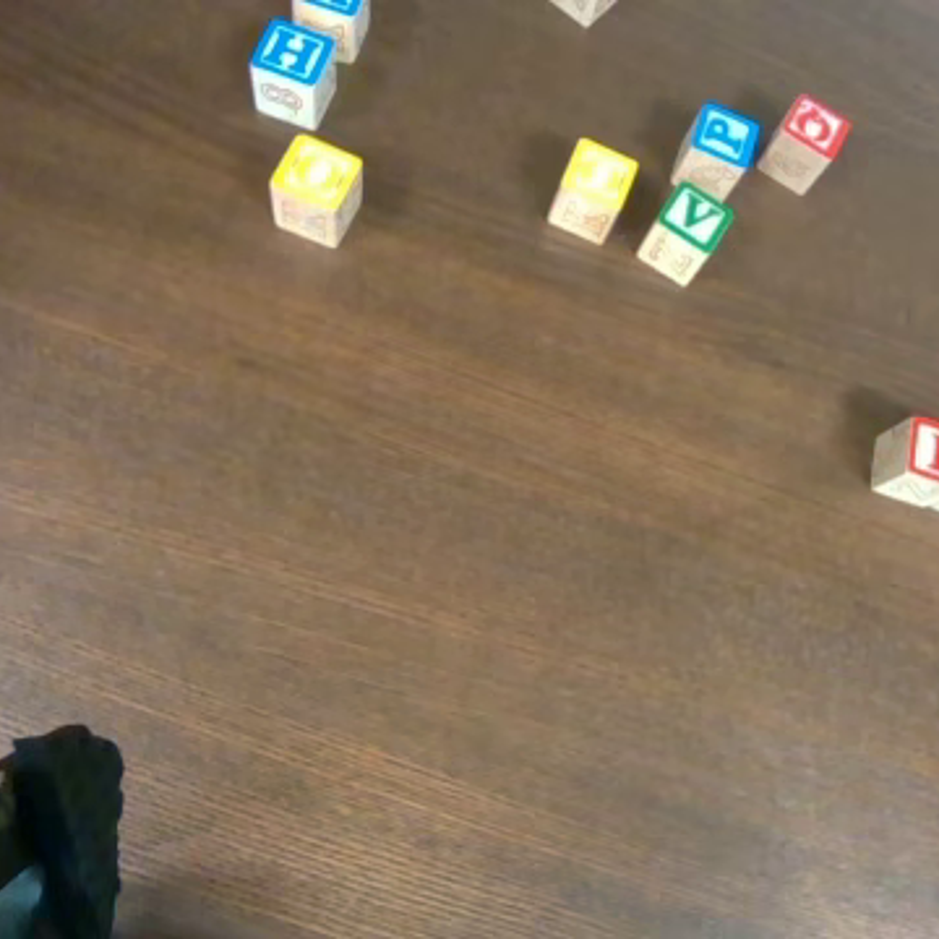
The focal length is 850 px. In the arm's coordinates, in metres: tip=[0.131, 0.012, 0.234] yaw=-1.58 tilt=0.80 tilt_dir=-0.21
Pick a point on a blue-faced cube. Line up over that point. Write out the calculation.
Blue-faced cube: pixel (293, 69)
Spot straight below the gripper: (400, 754)
Gap right in the image ≈ -0.067 m
Gap up in the image ≈ 0.285 m
Image right, in the arm's axes = (cos(yaw), sin(yaw)) = (cos(-1.58), sin(-1.58)) = (-0.009, -1.000)
Image up, in the arm's axes = (-sin(yaw), cos(yaw)) = (1.000, -0.009)
Move = gap right × image right + gap up × image up = -0.067 × (-0.009, -1.000) + 0.285 × (1.000, -0.009) = (0.286, 0.064) m
Goal = tip + move = (0.131, 0.012) + (0.286, 0.064) = (0.417, 0.076) m
Distance to move = √(0.286² + 0.064²) = 0.293 m
Lined up to begin with (within 0.02 m)? 0.293 ≥ 0.02, so no
